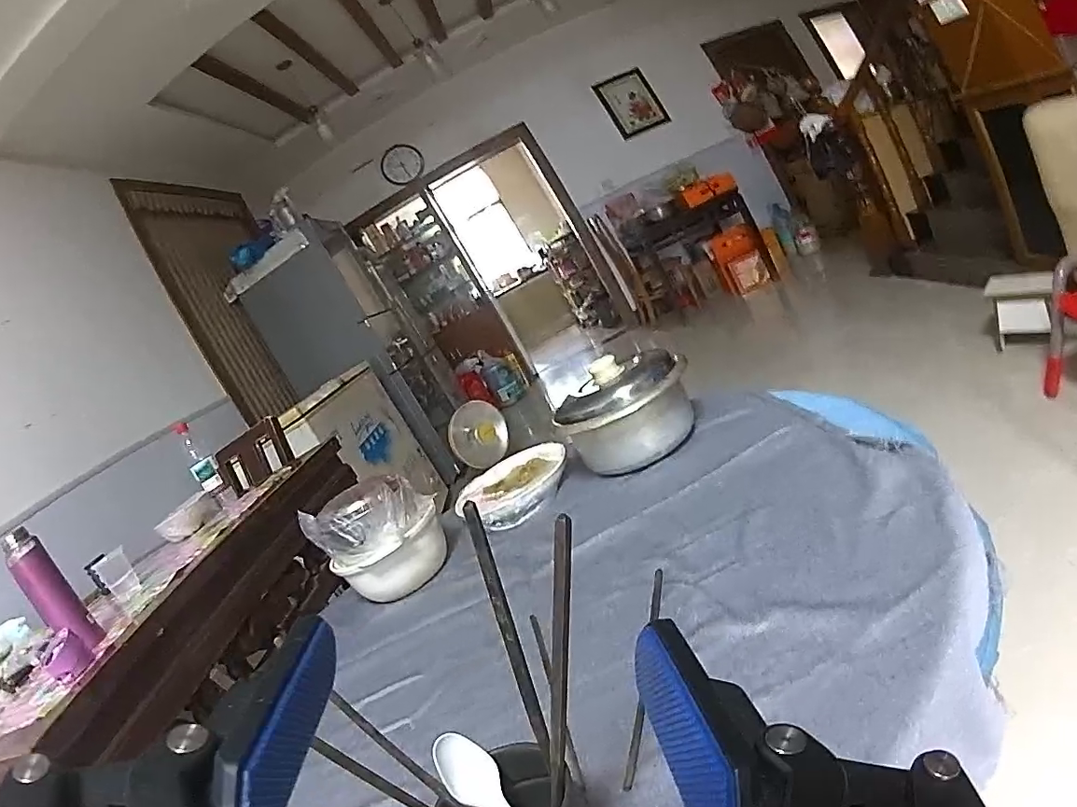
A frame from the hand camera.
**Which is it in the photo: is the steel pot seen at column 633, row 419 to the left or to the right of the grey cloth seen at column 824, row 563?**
left

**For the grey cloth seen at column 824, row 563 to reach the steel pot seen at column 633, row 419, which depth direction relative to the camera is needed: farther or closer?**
farther

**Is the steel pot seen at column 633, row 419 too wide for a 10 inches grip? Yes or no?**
no

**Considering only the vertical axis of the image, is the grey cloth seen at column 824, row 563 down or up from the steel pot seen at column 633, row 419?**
down

